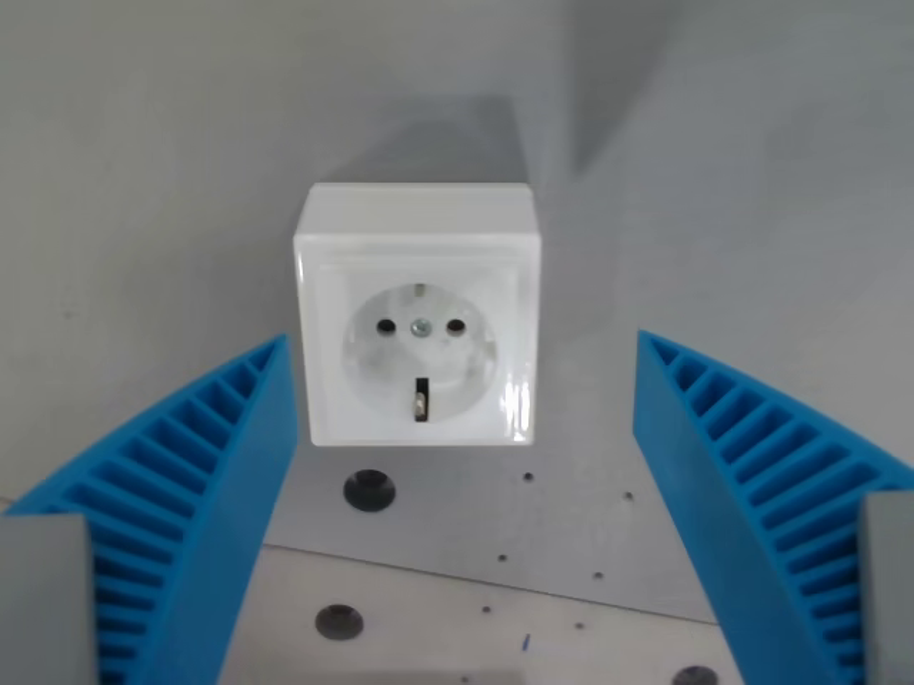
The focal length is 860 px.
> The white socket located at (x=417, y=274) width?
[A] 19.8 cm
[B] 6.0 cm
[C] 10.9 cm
[B] 6.0 cm
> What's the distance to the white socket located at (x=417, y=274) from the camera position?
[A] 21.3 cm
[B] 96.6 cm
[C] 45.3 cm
[A] 21.3 cm
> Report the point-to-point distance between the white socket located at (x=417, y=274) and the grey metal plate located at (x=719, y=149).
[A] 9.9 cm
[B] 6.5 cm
[A] 9.9 cm
